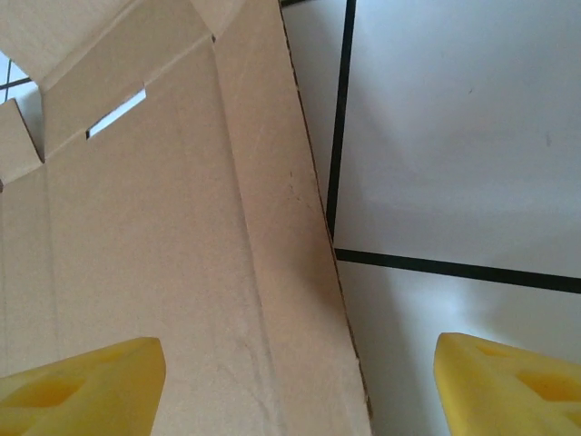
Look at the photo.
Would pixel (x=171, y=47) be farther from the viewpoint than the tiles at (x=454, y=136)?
Yes.
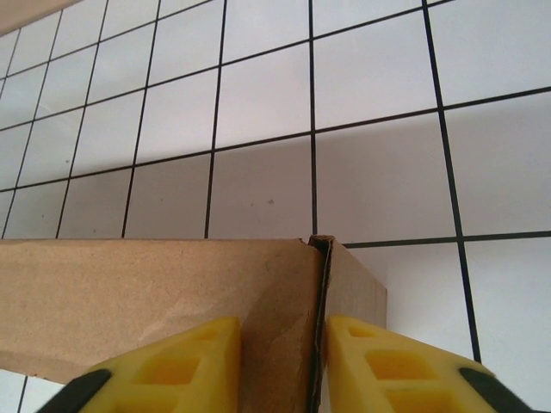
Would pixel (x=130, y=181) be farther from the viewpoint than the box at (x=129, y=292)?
Yes.
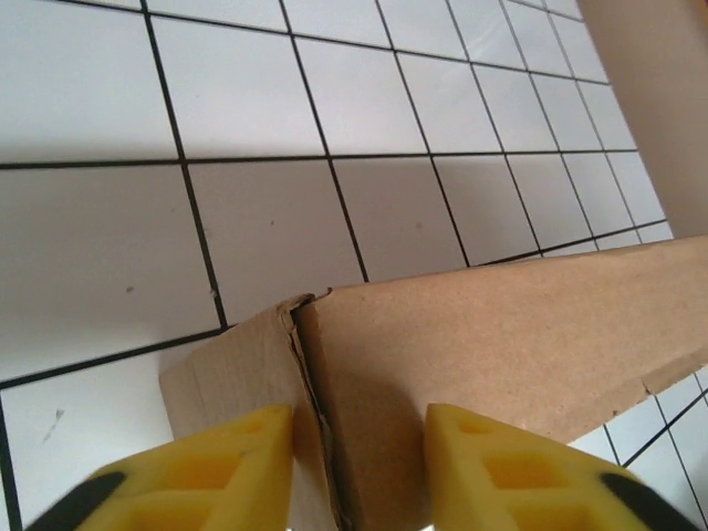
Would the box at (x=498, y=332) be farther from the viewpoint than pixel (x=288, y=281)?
No.
